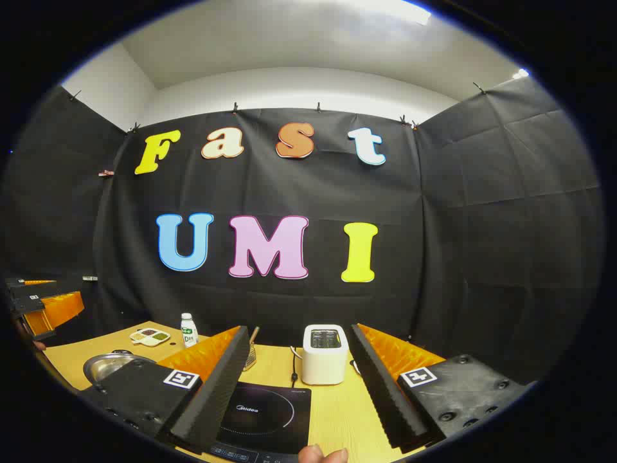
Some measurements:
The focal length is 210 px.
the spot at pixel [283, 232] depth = 94 cm
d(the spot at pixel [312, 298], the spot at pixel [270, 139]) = 93 cm
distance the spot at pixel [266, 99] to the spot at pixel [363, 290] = 146 cm
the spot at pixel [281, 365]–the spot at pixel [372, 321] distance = 52 cm
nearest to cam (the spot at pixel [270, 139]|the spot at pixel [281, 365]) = The spot at pixel [281, 365]
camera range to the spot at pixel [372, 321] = 91 cm
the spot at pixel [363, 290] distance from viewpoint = 92 cm
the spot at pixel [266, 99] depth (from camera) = 113 cm
